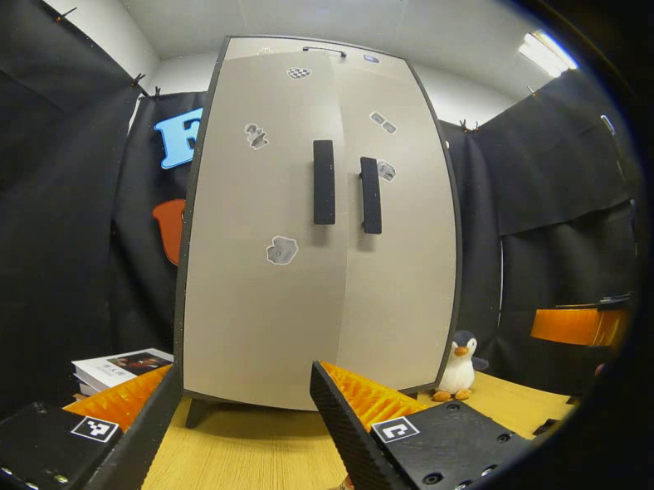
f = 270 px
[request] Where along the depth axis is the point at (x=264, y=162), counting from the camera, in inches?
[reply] around 16.1 in
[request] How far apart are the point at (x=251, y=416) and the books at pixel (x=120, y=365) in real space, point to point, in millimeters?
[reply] around 351 mm
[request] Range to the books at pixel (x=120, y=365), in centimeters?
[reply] around 43.8 cm
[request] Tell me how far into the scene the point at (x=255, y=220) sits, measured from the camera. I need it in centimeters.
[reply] around 39.5 cm
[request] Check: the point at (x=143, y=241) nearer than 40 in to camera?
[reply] yes
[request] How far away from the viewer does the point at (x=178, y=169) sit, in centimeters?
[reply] around 82.9 cm
